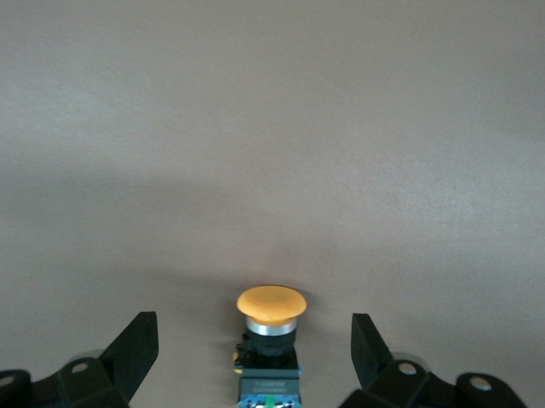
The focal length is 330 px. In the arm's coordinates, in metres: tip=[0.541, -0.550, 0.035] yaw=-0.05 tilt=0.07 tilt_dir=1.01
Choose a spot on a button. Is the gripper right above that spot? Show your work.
Button: pixel (270, 339)
Spot straight below the gripper: (255, 321)
Offset right in the image ≈ 0.009 m
Offset up in the image ≈ -0.011 m
Image right, in the arm's axes = (cos(yaw), sin(yaw)) = (cos(-0.05), sin(-0.05)) = (0.999, -0.050)
Image up, in the arm's axes = (-sin(yaw), cos(yaw)) = (0.050, 0.999)
Move = offset right × image right + offset up × image up = 0.009 × (0.999, -0.050) + (-0.011) × (0.050, 0.999) = (0.008, -0.011) m
Target = tip + move = (0.541, -0.550) + (0.008, -0.011) = (0.549, -0.561) m
Length of the move = √(0.008² + (-0.011)²) = 0.014 m
Lined up (within 0.02 m)? 0.014 < 0.02, so yes
